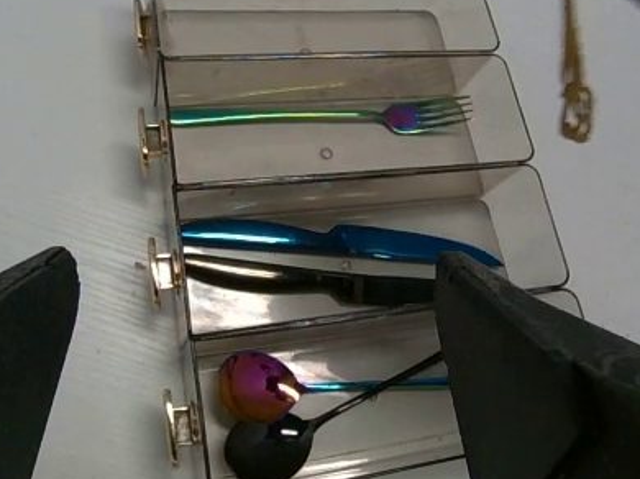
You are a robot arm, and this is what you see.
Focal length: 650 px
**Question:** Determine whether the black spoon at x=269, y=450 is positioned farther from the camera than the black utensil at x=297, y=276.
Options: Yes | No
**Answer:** No

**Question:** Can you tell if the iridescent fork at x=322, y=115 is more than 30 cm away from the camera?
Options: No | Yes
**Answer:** Yes

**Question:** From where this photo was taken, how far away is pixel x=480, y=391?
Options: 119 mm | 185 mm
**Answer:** 119 mm

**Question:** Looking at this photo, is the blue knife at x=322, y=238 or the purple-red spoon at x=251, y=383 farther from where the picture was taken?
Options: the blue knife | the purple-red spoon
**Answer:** the blue knife

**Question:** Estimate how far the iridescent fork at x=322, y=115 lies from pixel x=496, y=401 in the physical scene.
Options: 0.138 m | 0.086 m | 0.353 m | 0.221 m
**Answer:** 0.353 m

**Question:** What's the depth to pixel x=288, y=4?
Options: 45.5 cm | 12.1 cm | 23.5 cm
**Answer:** 45.5 cm

